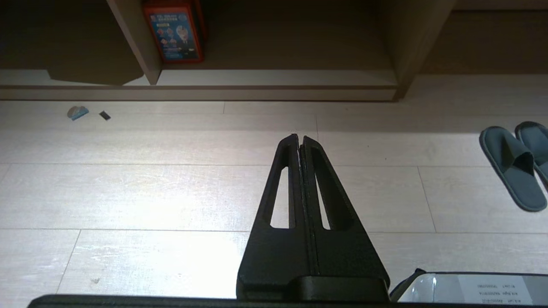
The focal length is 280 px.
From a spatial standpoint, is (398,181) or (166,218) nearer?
(166,218)

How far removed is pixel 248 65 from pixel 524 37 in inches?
43.71

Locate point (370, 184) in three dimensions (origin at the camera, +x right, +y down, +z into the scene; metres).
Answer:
(0.270, 0.080, 0.787)

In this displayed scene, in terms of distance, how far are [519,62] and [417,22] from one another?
59.1 centimetres

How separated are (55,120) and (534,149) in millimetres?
1503

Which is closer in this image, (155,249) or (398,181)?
(155,249)

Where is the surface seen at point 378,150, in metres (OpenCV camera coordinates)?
(0.316, -0.016, 0.845)

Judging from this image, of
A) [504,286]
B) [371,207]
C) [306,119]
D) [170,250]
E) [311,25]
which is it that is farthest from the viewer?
[311,25]

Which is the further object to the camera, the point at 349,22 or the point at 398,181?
the point at 349,22

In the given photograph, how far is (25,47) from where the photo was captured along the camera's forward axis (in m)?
0.990

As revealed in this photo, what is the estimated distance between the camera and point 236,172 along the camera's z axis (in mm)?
809

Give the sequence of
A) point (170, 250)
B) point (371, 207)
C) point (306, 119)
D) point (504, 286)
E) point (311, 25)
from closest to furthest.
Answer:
point (504, 286)
point (170, 250)
point (371, 207)
point (306, 119)
point (311, 25)

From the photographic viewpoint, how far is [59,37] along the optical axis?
3.341 ft

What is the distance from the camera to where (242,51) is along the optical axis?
3.173 feet

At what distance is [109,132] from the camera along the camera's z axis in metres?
0.885

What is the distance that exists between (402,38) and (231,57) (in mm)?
551

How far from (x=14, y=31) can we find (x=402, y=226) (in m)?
1.491

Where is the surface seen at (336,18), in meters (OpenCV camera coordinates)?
(0.237, -0.525, 1.059)

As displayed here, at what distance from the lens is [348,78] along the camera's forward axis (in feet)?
2.951

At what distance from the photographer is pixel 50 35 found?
102.2 cm

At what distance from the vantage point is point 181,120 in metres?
0.911

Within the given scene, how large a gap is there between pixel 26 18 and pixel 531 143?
1.823 meters

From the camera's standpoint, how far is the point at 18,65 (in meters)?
0.942
